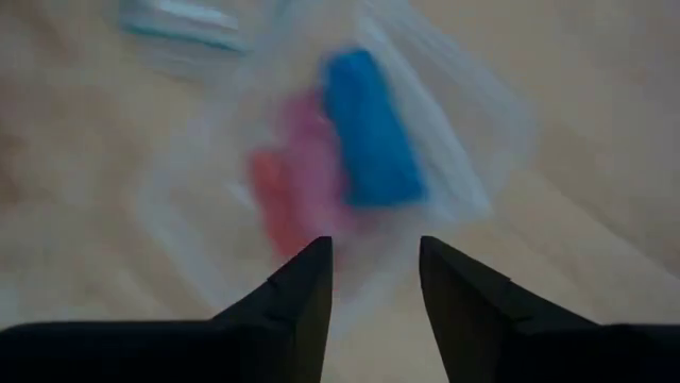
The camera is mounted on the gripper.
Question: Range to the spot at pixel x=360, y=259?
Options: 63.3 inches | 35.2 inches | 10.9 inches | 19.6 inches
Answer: 10.9 inches

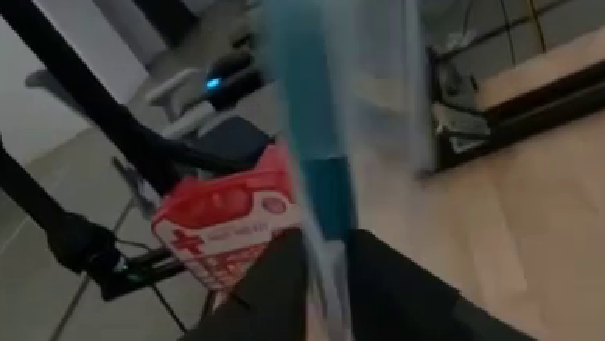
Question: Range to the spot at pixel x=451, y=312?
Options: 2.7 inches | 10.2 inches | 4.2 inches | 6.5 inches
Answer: 2.7 inches

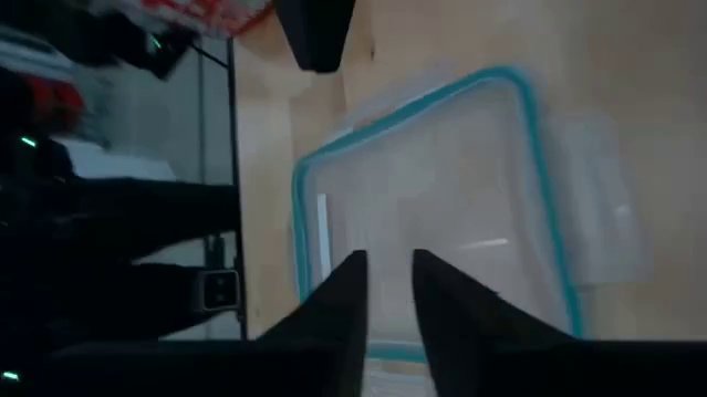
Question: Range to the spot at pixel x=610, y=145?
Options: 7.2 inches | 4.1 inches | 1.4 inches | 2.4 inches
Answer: 7.2 inches

